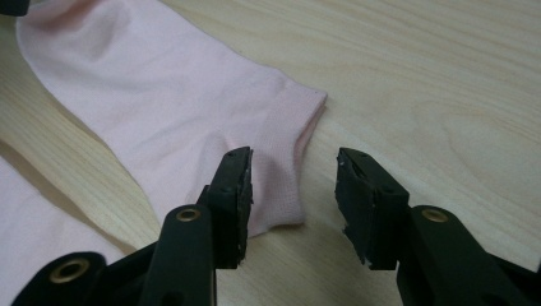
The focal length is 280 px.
Question: Pick the nearer of pixel (329, 263) and pixel (411, 292).
Answer: pixel (411, 292)

Question: Estimate the distance from the camera to pixel (119, 240).
Answer: 12.2 centimeters

Question: Estimate the distance from the camera to pixel (186, 174).
Answer: 11.4 centimeters

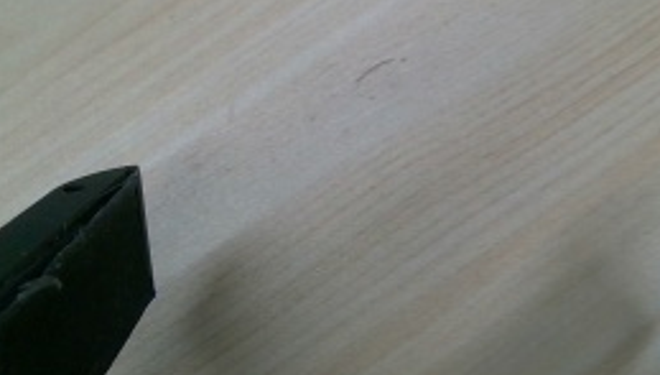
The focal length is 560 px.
Question: Pick the nearer of pixel (118, 200) and pixel (26, 11).
Answer: pixel (118, 200)

Question: Estimate the distance from the camera to pixel (579, 309).
Answer: 10.4 centimeters

Question: Estimate the distance from the camera to pixel (82, 1).
Answer: 13.3 centimeters

